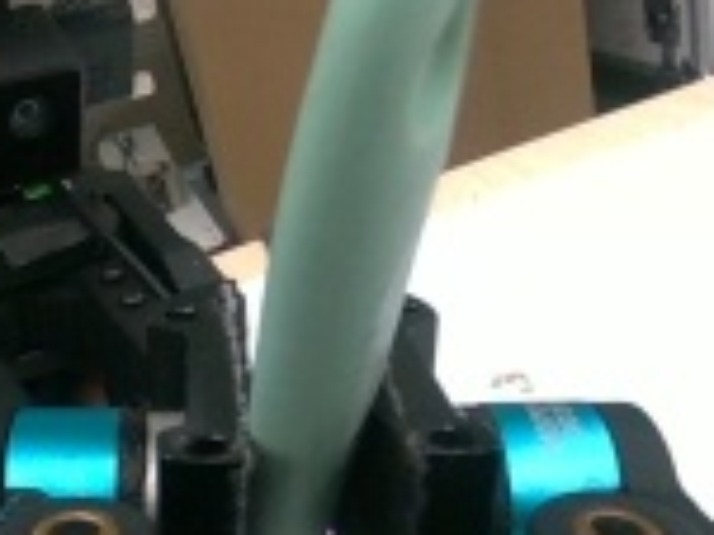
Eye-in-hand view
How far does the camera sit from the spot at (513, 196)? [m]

~0.590 meters

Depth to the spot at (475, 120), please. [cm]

~199.8 centimeters

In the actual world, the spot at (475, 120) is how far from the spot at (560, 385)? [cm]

~161.5 centimeters

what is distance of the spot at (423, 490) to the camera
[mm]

~85 millimeters

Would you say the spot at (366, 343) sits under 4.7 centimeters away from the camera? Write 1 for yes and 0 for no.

0

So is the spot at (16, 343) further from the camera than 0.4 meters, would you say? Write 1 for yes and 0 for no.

0

